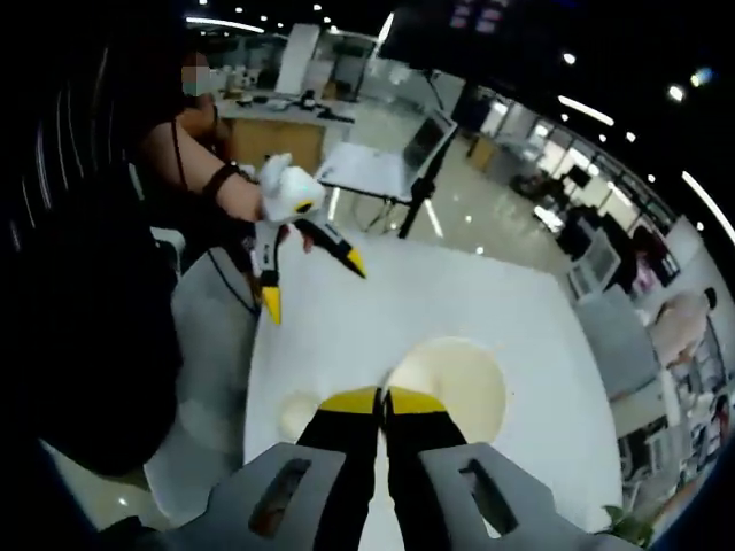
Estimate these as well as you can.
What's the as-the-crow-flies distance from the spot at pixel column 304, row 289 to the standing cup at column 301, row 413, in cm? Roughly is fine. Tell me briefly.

roughly 27 cm

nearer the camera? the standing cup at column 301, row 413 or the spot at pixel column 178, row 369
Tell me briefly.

Looks like the spot at pixel column 178, row 369.

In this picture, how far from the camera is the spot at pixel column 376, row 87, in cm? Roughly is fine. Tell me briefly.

Depth: 435 cm.

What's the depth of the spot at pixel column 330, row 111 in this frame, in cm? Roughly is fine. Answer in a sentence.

It's about 176 cm away.

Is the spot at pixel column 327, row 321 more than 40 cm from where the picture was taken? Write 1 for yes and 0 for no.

1

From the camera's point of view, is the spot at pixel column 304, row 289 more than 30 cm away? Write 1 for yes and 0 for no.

1

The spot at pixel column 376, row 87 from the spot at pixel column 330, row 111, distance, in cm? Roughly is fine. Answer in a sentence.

It's about 393 cm.

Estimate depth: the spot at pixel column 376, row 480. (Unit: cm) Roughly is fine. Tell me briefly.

Roughly 31 cm from the viewpoint.

